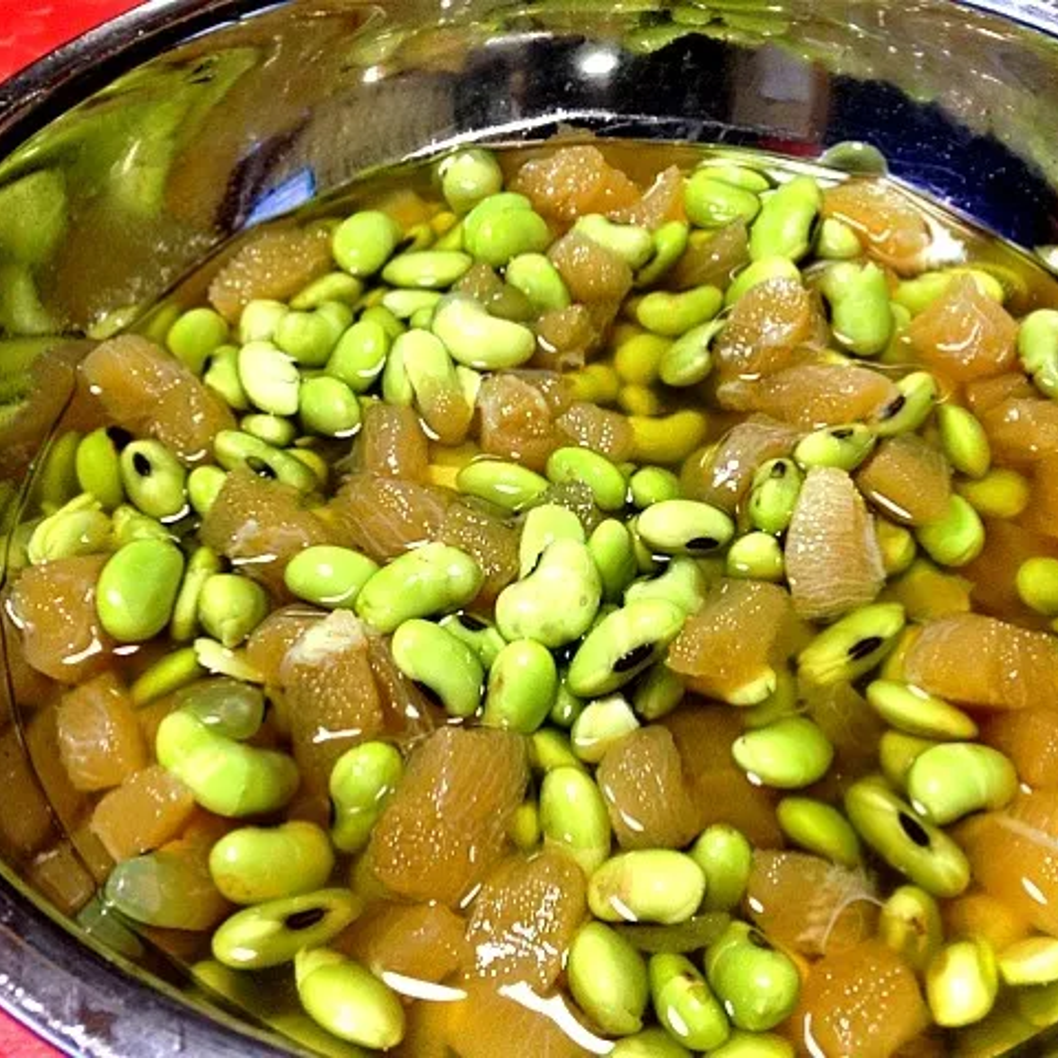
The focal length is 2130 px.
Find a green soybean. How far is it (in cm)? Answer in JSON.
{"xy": [283, 929], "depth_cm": 22.4}
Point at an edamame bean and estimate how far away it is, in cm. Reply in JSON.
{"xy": [223, 768], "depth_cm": 23.2}
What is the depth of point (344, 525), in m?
0.259
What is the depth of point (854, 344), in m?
0.284
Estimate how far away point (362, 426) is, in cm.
27.4
